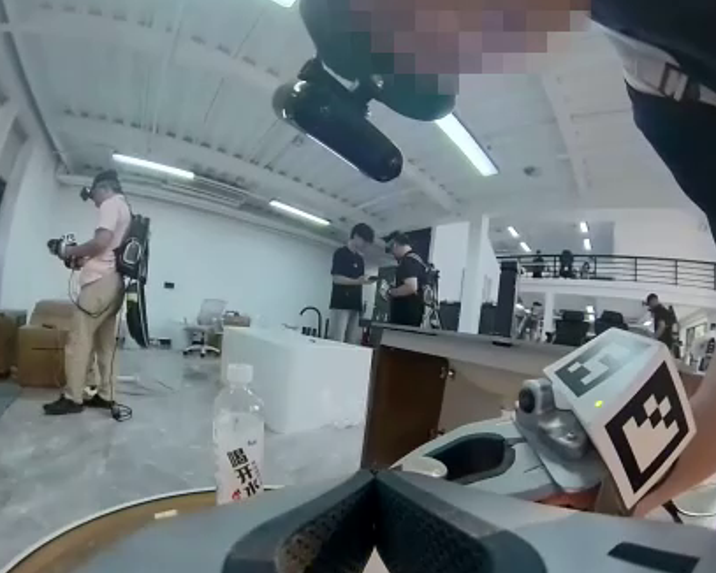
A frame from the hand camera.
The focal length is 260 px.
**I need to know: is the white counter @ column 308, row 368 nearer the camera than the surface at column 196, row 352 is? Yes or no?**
Yes.

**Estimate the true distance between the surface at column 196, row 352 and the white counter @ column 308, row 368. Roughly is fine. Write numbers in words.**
Three hundred twenty-seven centimetres.

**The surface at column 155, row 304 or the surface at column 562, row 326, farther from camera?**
The surface at column 155, row 304.

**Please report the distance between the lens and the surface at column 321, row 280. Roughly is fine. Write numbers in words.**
Six hundred twenty-eight centimetres.

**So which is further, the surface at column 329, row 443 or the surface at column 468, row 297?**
The surface at column 468, row 297.

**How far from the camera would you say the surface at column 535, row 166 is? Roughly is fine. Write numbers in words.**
Two hundred ninety-five centimetres.

